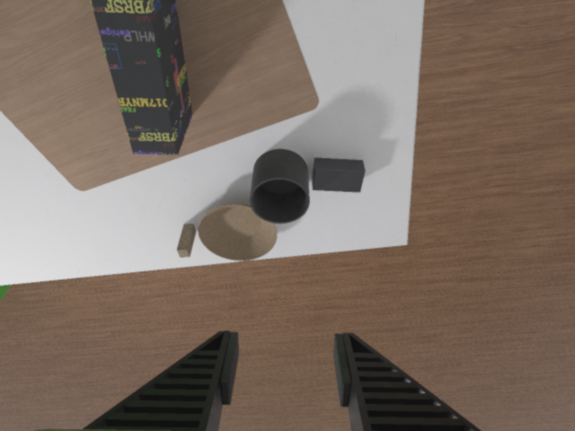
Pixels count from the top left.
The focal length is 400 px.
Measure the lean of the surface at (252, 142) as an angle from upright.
90 degrees
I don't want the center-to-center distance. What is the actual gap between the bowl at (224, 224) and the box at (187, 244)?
12 mm
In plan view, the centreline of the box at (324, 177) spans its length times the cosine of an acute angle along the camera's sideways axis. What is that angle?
3 degrees
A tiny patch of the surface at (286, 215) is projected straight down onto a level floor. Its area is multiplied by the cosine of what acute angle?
90 degrees
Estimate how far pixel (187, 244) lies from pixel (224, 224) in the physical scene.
59 mm
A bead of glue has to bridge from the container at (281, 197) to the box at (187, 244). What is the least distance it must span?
118 mm
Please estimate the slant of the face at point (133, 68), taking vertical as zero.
90 degrees
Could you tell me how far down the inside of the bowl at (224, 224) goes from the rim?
24 mm
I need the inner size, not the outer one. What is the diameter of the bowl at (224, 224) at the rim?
104 mm
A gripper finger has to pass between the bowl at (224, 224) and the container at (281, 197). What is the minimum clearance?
14 mm
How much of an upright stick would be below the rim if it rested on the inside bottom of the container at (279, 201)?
55 mm
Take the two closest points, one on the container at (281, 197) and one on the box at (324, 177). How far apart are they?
5 mm
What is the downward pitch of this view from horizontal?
48 degrees
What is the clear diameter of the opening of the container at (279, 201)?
65 mm
